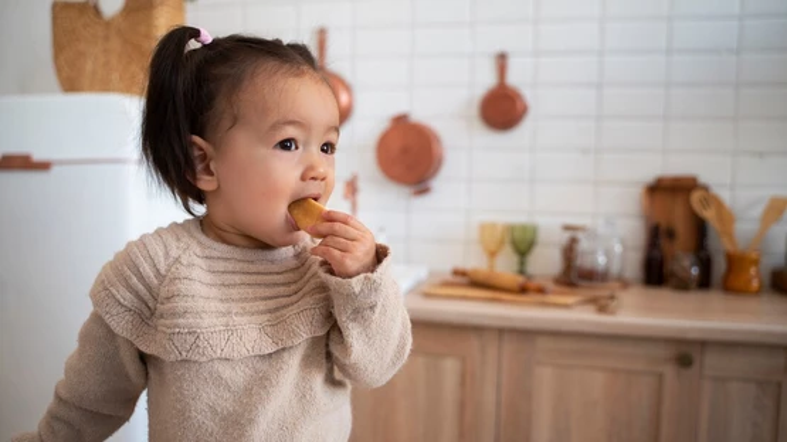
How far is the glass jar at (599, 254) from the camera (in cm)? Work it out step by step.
Edges: (601, 219), (601, 282)
True span ≈ 19.7 cm
Span in the image = 282 − 219 = 63 px
Focal length ≈ 560 px
Distance from the camera = focal length × true span / span in the image = 560 × 19.7 / 63 = 175.1 cm
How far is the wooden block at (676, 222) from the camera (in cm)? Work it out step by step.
Edges: (666, 175), (666, 268)
True span ≈ 29.5 cm
Span in the image = 268 − 175 = 93 px
Distance from the camera = focal length × true span / span in the image = 560 × 29.5 / 93 = 177.6 cm
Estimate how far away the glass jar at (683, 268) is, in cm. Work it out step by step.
Edges: (683, 252), (683, 289)
True span ≈ 11.3 cm
Span in the image = 289 − 252 = 37 px
Distance from the camera = focal length × true span / span in the image = 560 × 11.3 / 37 = 171.0 cm
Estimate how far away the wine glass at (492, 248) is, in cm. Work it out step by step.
Edges: (493, 221), (493, 270)
True span ≈ 15.6 cm
Span in the image = 270 − 221 = 49 px
Distance from the camera = focal length × true span / span in the image = 560 × 15.6 / 49 = 178.3 cm
